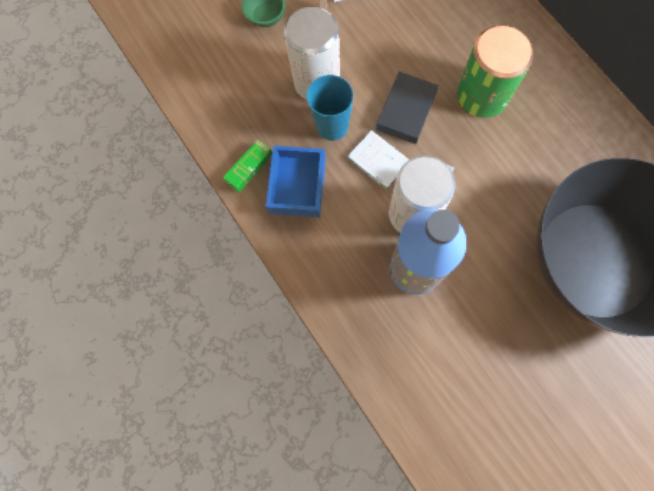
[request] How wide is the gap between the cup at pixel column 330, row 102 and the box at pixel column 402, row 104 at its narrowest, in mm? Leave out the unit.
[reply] 37
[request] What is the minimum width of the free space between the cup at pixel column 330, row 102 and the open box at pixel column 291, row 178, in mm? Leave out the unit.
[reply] 24
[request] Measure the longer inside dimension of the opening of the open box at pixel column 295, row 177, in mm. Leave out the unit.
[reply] 74
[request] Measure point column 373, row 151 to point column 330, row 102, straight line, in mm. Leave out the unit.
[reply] 88
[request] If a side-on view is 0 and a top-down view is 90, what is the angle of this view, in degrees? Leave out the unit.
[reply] 76
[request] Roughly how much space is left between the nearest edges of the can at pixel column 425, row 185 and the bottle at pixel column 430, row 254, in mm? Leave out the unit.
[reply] 6
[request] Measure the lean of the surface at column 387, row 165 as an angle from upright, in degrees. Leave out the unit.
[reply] 90
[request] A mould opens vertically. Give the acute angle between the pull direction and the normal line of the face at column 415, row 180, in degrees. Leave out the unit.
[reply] 0
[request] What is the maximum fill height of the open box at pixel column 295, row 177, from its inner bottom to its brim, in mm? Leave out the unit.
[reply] 24
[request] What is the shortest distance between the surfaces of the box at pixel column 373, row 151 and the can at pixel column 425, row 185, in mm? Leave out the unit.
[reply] 16
